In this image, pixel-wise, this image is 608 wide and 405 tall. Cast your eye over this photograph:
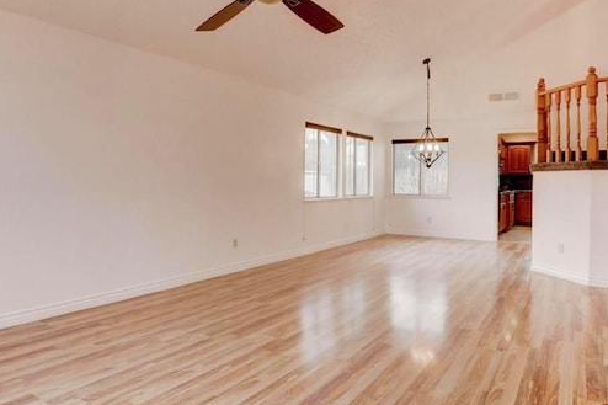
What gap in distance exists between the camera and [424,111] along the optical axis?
9085 millimetres

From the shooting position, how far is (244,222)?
580cm

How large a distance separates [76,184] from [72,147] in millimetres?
339

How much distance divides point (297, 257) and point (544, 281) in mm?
3311

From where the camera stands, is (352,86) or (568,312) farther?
(352,86)

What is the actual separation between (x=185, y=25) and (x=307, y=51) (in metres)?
1.77

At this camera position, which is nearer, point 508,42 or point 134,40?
point 134,40

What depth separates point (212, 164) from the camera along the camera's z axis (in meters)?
5.22

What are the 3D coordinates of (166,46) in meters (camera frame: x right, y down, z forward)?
(-1.44, -1.63, 4.33)

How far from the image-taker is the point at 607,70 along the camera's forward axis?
6.88 m

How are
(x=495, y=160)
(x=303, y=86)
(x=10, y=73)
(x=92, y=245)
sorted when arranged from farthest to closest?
(x=495, y=160)
(x=303, y=86)
(x=92, y=245)
(x=10, y=73)

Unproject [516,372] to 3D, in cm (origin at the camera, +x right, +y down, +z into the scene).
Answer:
(133, 106, 286)

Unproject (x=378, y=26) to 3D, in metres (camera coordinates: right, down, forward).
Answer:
(0.89, -2.12, 5.14)

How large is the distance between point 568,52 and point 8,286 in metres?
8.13

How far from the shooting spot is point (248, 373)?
9.01 feet

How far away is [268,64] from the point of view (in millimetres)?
5383

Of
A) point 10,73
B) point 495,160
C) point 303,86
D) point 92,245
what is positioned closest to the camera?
point 10,73

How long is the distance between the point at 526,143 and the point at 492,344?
33.9 feet

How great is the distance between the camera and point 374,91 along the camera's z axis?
7734mm

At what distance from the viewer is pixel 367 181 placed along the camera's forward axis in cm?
939

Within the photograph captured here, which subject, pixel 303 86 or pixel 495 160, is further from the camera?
pixel 495 160

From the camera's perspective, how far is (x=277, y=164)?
6371mm

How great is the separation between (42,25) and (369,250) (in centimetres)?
585
